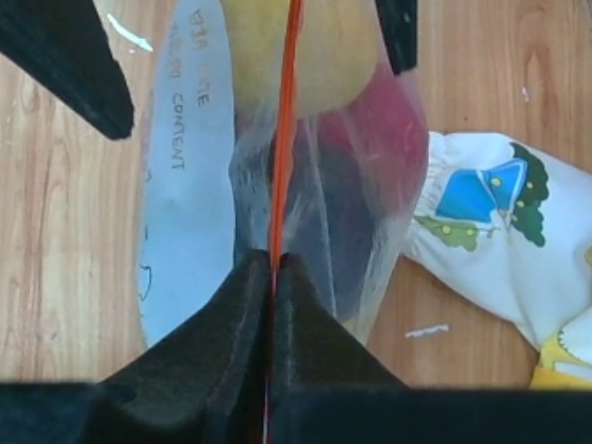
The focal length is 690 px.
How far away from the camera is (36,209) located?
1.299 ft

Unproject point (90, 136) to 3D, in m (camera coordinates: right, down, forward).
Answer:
(-0.120, -0.051, 0.398)

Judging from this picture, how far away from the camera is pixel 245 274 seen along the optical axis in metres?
0.128

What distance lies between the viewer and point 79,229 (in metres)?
0.397

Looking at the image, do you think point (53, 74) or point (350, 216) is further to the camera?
point (350, 216)

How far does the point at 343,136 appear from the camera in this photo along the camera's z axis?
190 mm

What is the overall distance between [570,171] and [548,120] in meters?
0.058

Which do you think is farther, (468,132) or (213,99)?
(468,132)

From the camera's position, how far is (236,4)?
0.186 metres

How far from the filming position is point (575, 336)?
0.381 m

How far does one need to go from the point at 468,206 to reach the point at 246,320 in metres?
0.286

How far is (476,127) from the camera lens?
413mm

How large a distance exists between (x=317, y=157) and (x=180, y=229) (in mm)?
42

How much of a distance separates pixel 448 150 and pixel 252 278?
0.269 meters

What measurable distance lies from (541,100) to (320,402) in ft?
1.375

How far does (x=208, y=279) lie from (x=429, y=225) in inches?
8.79

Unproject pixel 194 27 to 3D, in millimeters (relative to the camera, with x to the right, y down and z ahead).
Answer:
(-29, -56, 192)

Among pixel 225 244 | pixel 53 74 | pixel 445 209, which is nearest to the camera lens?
pixel 53 74

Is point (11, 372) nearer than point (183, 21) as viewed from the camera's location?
No

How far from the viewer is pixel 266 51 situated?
17.8 centimetres

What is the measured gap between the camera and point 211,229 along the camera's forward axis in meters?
0.177

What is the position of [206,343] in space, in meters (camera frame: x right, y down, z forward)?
(-0.012, 0.016, 0.094)

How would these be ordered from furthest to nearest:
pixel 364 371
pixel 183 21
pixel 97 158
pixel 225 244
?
pixel 97 158
pixel 183 21
pixel 225 244
pixel 364 371
